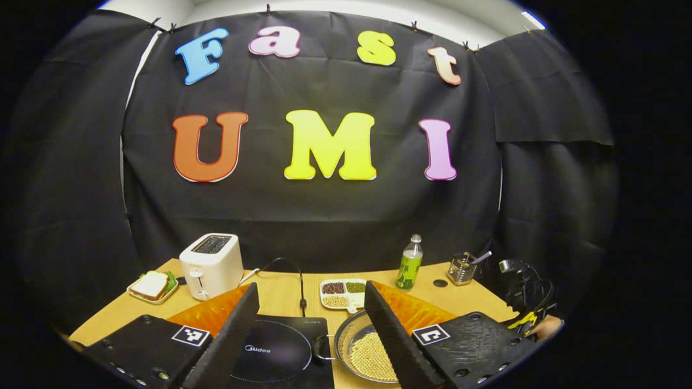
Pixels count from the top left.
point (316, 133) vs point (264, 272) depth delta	10.7 cm
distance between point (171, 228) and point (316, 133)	73.1 cm
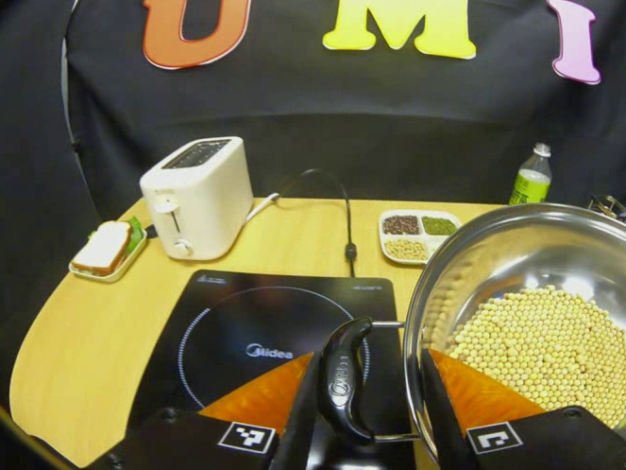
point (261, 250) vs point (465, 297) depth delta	32.2 cm
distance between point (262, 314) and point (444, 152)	58.7 cm
